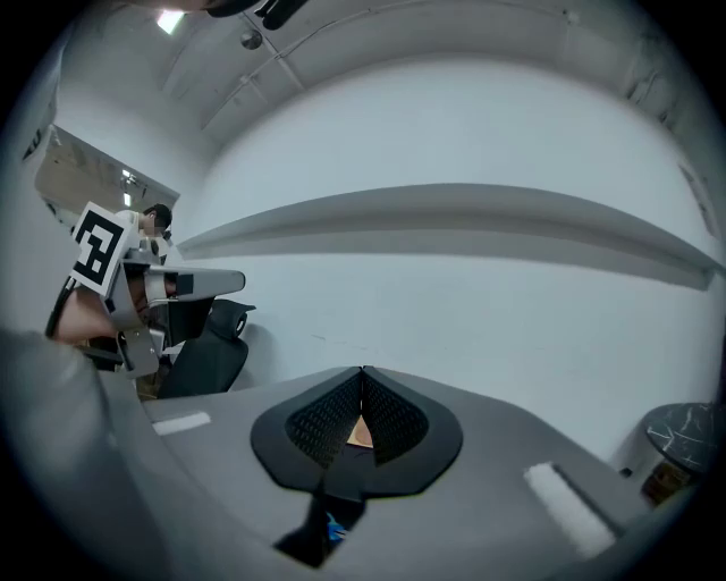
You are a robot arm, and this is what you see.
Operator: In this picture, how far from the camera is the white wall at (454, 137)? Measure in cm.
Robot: About 43.8 centimeters.
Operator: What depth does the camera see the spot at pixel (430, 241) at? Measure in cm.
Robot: About 57.3 centimeters.
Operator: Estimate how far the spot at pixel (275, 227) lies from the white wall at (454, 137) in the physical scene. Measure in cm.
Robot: About 93.8 centimeters.
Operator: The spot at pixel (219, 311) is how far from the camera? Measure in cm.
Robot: About 65.2 centimeters.
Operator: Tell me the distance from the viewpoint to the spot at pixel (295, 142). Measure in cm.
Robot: About 77.1 centimeters.
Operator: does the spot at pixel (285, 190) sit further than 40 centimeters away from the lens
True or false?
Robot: True.
